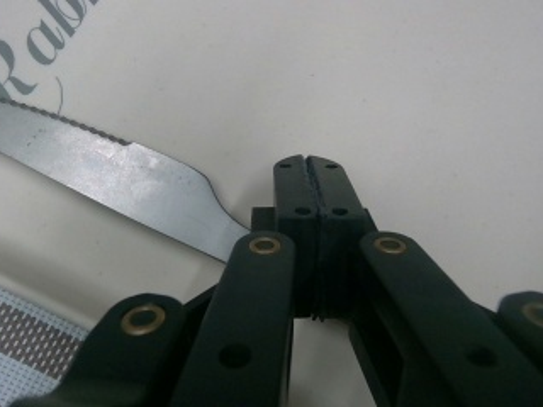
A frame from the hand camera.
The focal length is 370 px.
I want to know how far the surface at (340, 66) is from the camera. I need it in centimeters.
approximately 12.2 cm
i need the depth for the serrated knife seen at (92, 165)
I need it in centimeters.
approximately 11.0 cm
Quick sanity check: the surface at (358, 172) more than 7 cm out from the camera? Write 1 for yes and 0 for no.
1
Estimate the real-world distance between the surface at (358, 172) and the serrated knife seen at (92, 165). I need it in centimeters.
approximately 8.1 cm
